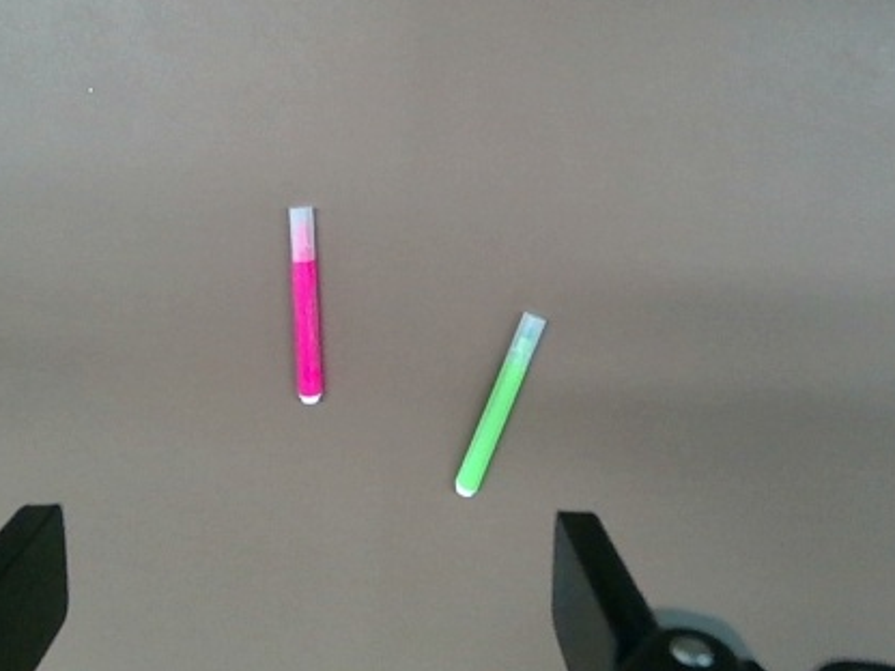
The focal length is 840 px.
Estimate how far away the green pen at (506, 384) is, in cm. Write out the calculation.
Actual size: about 13.4 cm
Edges: (462, 496), (535, 314)
Apparent size = sqrt((535 - 462)^2 + (496 - 314)^2) = 196 px
Distance from the camera = focal length * actual size / apparent size = 840 * 13.4 / 196 = 57.4 cm
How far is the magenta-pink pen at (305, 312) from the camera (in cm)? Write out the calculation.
Actual size: about 13.1 cm
Edges: (300, 207), (311, 402)
Apparent size = sqrt((311 - 300)^2 + (402 - 207)^2) = 195 px
Distance from the camera = focal length * actual size / apparent size = 840 * 13.1 / 195 = 56.4 cm
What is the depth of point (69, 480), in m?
0.59
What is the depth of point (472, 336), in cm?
55.8
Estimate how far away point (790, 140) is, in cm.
53.0
